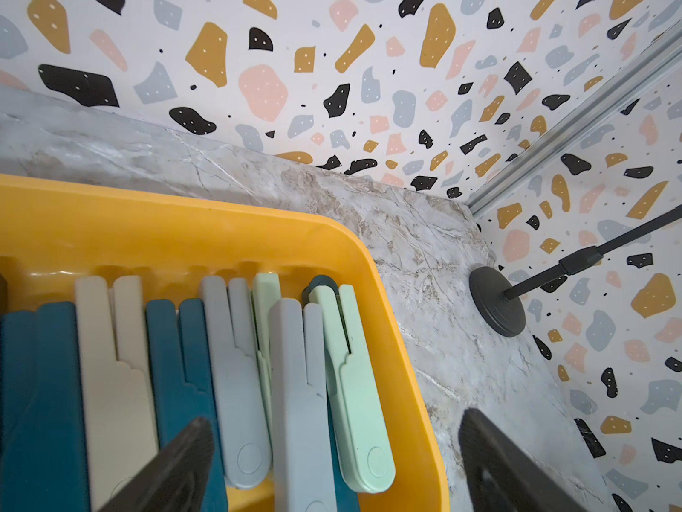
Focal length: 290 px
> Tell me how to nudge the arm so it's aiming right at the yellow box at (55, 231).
Left by 16.5 centimeters; up by 2.8 centimeters
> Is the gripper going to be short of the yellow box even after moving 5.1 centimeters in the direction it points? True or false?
True
